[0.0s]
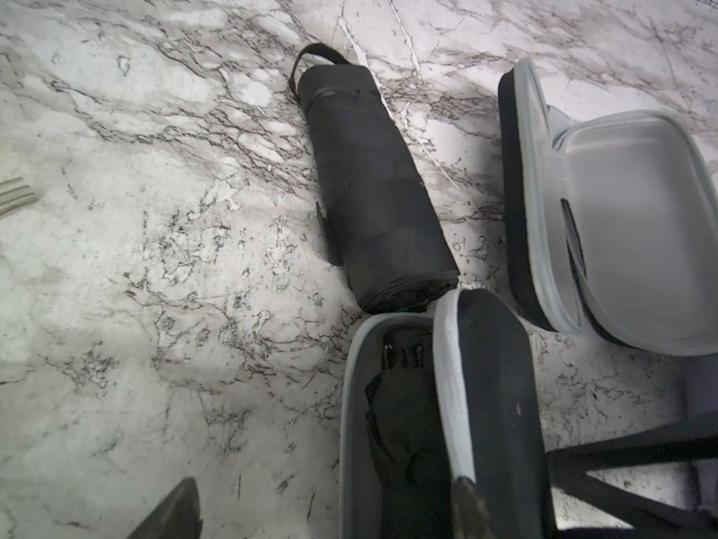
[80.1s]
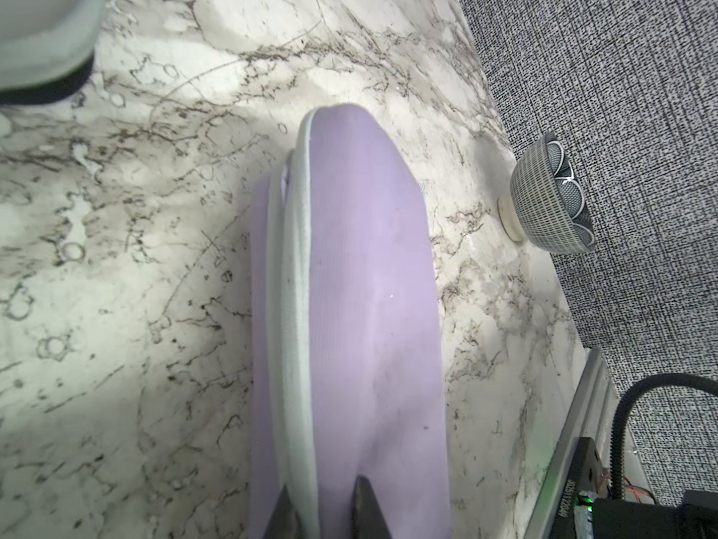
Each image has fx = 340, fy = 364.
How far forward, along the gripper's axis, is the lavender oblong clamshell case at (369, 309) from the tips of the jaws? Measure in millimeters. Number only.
32
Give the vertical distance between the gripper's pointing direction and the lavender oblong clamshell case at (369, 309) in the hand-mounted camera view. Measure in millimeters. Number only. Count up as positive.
38
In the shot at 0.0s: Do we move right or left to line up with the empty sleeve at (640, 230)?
right
